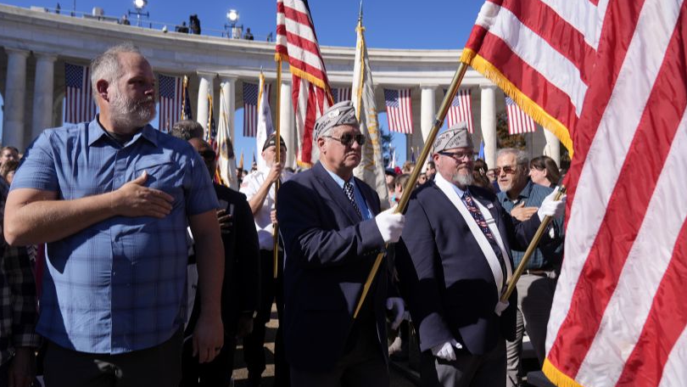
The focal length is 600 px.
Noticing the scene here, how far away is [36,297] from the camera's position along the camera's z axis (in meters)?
2.82

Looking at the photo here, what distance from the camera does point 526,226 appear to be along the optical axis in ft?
15.1

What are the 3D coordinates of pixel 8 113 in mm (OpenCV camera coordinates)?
(-17509, -4194, 30971)

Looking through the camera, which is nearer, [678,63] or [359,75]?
[678,63]

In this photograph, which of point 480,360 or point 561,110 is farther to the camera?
point 480,360

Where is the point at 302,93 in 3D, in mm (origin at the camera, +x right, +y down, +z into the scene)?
(-485, -1174, 7020)

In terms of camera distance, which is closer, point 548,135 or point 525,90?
point 525,90

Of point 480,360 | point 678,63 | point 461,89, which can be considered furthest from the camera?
point 461,89

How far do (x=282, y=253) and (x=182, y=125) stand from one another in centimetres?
255

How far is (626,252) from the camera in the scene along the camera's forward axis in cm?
258

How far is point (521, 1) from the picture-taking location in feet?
10.4

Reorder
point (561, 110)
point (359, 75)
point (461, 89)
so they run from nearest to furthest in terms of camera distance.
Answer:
point (561, 110) → point (359, 75) → point (461, 89)

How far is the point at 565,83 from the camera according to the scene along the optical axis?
3.20 meters

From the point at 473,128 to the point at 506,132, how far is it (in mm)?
3360

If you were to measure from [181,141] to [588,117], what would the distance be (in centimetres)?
193

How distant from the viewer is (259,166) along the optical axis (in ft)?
28.4

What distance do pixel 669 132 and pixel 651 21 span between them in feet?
1.67

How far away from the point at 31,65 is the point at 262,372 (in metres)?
34.9

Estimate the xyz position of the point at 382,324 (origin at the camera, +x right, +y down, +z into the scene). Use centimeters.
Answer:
(23, 78, 352)

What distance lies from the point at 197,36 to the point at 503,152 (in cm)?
3180

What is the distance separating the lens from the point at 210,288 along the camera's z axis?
2.91 meters

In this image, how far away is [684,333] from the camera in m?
2.42

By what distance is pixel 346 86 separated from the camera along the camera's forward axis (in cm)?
3735
